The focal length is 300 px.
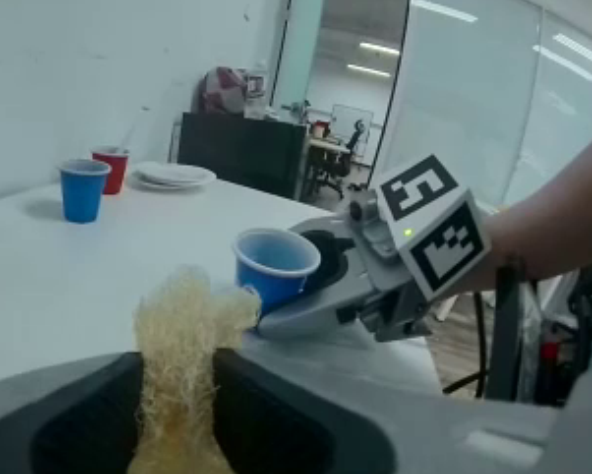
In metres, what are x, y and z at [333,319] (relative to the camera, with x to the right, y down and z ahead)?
(0.030, 0.062, 0.236)

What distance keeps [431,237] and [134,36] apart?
2.259ft

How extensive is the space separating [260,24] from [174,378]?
192.7 centimetres

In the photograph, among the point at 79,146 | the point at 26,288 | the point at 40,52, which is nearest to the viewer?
the point at 26,288

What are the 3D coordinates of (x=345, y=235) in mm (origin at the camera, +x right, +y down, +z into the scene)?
(44, -2, 282)

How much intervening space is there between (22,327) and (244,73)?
3.211 feet

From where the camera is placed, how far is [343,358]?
281 millimetres

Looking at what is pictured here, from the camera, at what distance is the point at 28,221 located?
0.920 ft

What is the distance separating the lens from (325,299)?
0.235 m

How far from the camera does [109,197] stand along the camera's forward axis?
429mm

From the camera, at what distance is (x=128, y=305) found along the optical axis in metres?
0.237

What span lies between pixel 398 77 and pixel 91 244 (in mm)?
2564

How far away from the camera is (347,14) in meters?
2.596

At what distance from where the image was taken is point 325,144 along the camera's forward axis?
3969 millimetres

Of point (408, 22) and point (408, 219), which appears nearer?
point (408, 219)

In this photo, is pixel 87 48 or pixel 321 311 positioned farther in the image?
pixel 87 48

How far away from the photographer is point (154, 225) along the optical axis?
39.3cm

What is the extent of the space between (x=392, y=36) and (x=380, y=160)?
1.337 m

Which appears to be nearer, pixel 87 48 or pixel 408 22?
pixel 87 48

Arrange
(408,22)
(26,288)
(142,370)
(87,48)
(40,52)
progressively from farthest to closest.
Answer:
(408,22), (87,48), (40,52), (26,288), (142,370)

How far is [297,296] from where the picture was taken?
25.4 cm

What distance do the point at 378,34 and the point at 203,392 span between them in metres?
3.436

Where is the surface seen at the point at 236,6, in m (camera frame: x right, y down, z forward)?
(-0.182, -0.991, 1.072)
